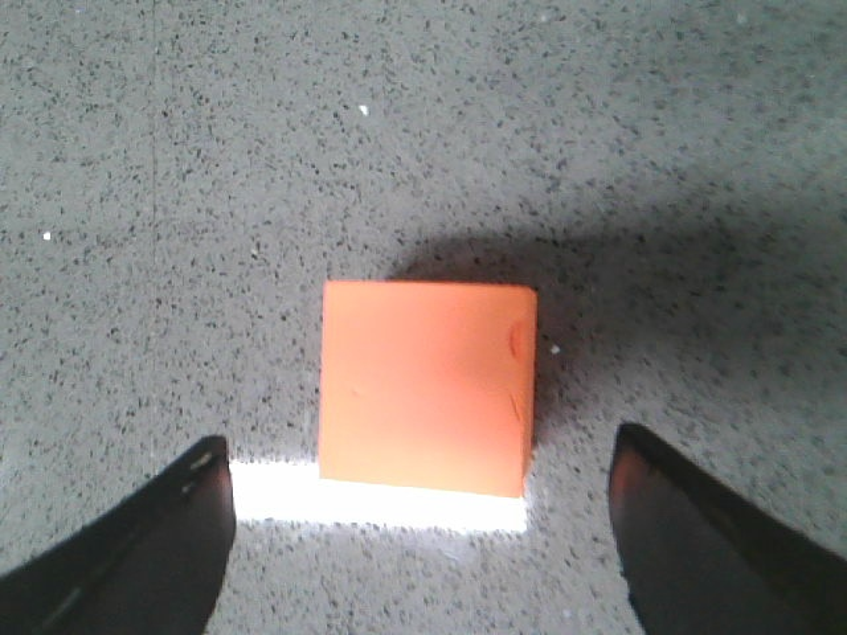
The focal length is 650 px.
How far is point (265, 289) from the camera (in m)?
0.263
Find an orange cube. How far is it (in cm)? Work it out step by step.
Position in the image: (428, 364)
Edge pixels: (322, 383), (532, 391)
Size in pixels = sqrt((532 - 322)**2 + (391 - 383)**2) = 210 px
Actual size ~ 6.2 cm
Depth = focal length * actual size / size in pixels = 650 * 6.2 / 210 = 19.2 cm
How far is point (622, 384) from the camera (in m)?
0.237
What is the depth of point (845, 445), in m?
0.223
